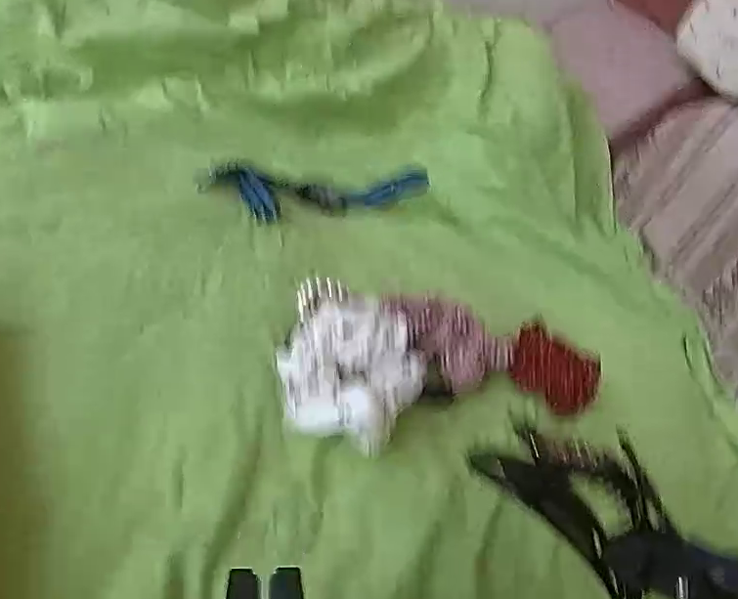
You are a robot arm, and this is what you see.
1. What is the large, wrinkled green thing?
A sheet of fabric
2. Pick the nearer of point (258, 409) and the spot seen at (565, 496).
the spot seen at (565, 496)
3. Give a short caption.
Small items scattered on green fabric
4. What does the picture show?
A blurry view of a wrinkled green sheet with a blue strap-like item, a bunched group of white, pink and red items, and a black object with prongs on it.
